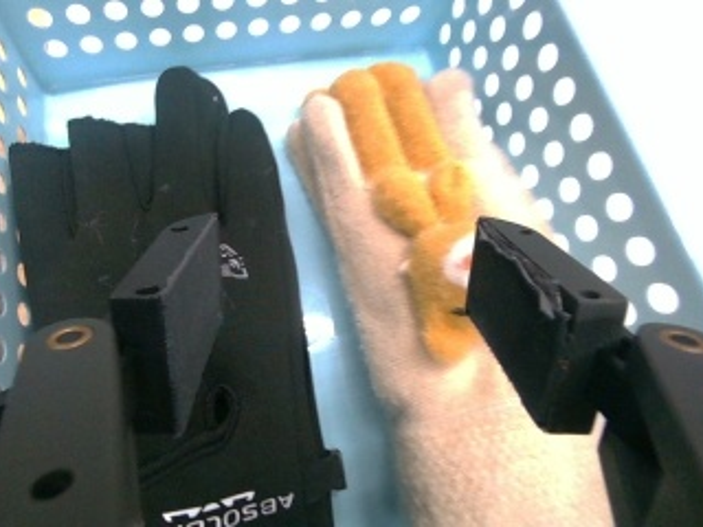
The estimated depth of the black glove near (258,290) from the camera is 16.3 centimetres.
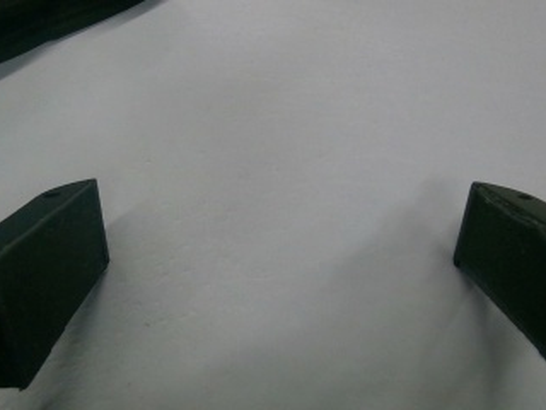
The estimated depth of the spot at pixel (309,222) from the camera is 10.3 centimetres.
